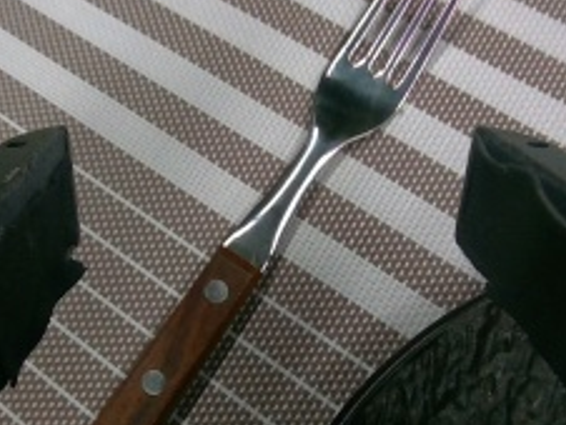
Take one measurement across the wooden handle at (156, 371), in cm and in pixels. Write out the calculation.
Real size ≈ 1.4 cm
Opposite edges: (138, 359), (184, 390)
Size in pixels = sqrt((184 - 138)^2 + (390 - 359)^2) = 55 px
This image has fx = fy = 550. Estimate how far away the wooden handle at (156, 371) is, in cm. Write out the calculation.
Distance = focal length * real size / size in pixels = 550 * 1.4 / 55 = 14.0 cm
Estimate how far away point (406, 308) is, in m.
0.142
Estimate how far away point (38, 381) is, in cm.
14.7
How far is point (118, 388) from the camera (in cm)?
13.6
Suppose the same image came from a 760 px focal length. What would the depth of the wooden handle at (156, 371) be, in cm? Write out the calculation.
Distance = focal length * real size / size in pixels = 760 * 1.4 / 55 = 19.3 cm
